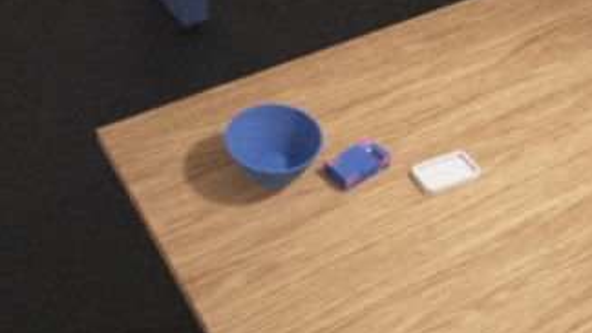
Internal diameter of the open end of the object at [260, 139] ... 147 mm
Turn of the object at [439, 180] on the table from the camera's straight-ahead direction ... 60°
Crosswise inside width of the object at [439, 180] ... 49 mm
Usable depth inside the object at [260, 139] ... 76 mm
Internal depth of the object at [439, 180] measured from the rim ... 12 mm
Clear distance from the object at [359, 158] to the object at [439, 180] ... 38 mm
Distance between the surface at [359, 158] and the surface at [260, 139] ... 166 mm
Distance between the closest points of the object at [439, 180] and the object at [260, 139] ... 161 mm
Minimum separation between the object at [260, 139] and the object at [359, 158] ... 26 mm
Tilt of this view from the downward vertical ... 43°
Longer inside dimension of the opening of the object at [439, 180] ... 95 mm
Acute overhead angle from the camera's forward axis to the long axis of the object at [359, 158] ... 48°
